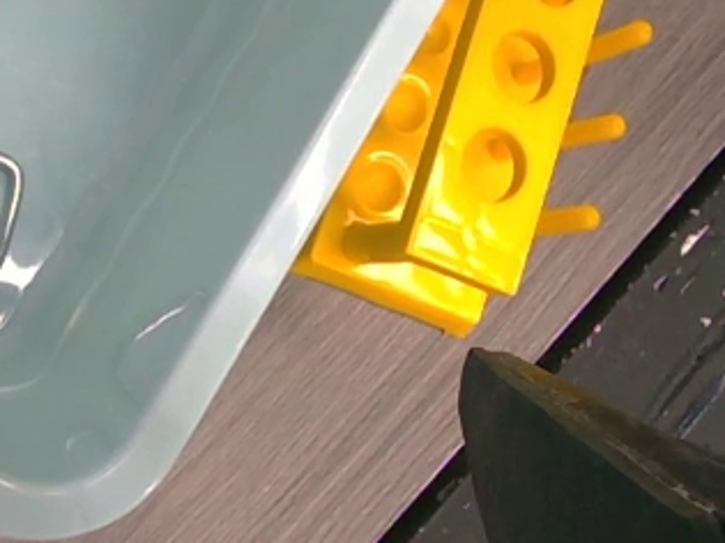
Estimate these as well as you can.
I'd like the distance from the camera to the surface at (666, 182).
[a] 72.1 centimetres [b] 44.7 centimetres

b

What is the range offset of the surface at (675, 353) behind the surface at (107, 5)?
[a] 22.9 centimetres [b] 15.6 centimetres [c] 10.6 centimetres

c

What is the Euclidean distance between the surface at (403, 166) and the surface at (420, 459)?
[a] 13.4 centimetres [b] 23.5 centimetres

a

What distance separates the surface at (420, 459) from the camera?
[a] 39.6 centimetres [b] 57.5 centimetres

a

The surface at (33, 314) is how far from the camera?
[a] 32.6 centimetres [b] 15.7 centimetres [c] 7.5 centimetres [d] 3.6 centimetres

a

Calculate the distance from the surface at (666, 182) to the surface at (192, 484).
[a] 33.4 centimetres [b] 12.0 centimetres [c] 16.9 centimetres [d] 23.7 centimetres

d

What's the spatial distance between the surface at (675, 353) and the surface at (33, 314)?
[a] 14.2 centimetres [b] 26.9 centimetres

b

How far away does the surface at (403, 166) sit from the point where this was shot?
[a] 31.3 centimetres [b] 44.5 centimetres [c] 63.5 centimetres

a

